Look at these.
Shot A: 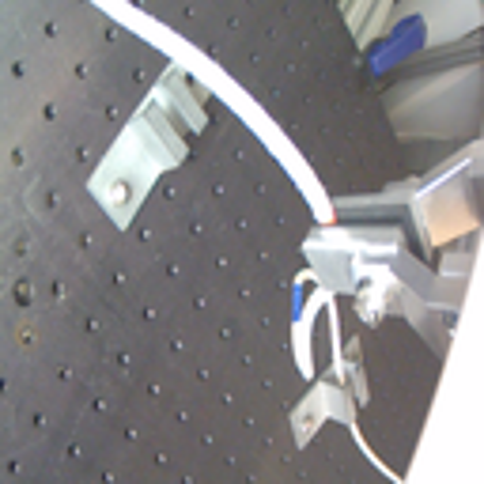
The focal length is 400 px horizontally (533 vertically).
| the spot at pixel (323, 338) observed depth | 31 centimetres |
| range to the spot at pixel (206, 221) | 24 centimetres |
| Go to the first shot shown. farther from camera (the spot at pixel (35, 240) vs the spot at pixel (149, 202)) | the spot at pixel (149, 202) |
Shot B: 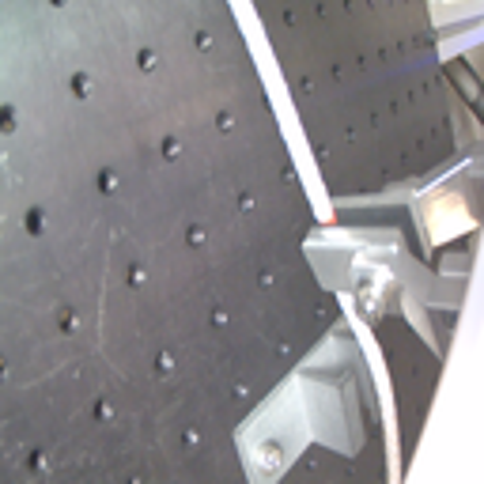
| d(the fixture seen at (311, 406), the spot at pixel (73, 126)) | 12 centimetres |
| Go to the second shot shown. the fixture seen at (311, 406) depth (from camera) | 16 centimetres |
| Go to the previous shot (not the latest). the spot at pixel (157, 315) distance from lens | 22 centimetres |
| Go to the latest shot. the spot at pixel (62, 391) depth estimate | 11 centimetres |
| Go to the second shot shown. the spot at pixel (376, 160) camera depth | 20 centimetres |
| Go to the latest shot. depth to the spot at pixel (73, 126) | 11 centimetres |
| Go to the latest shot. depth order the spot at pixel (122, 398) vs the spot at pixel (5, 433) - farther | the spot at pixel (122, 398) |
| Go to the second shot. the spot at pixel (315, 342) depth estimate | 17 centimetres |
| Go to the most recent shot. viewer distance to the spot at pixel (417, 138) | 23 centimetres |
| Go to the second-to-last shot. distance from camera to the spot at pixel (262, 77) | 27 centimetres |
